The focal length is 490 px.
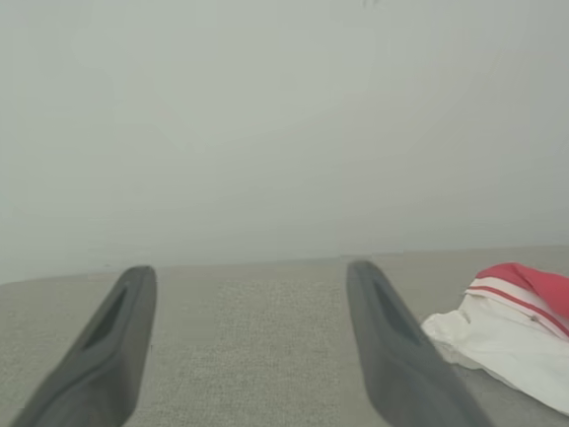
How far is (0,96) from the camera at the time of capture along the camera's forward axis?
2.029 feet

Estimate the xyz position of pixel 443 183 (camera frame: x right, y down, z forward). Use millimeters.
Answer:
(207, -38, 642)

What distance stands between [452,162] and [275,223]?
245mm

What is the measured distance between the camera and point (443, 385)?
0.071 metres

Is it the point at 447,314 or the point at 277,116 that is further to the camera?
the point at 277,116

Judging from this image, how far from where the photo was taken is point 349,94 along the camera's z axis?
0.608 m

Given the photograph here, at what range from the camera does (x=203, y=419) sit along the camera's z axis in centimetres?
28.6

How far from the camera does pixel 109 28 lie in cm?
58.8

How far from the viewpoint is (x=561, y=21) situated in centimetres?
57.3

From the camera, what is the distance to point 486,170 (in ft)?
2.080

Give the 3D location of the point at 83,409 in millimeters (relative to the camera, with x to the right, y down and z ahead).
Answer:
(-31, 30, 72)

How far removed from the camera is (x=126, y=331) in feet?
0.277

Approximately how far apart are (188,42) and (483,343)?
47.2 cm

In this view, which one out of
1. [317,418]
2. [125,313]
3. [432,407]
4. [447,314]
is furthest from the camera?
[447,314]

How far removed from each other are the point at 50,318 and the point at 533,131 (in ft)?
1.939

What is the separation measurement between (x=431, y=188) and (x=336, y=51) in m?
0.214

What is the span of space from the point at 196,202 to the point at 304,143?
16.7cm

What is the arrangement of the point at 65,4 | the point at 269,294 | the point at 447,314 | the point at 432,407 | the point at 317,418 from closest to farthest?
the point at 432,407, the point at 317,418, the point at 447,314, the point at 269,294, the point at 65,4

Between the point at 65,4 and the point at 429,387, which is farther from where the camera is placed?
the point at 65,4

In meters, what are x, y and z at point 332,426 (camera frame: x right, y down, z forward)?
(0.028, 0.125, 0.274)

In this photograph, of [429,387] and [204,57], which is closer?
[429,387]

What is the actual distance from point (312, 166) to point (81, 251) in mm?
357

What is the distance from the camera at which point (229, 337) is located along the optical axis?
36.5 centimetres
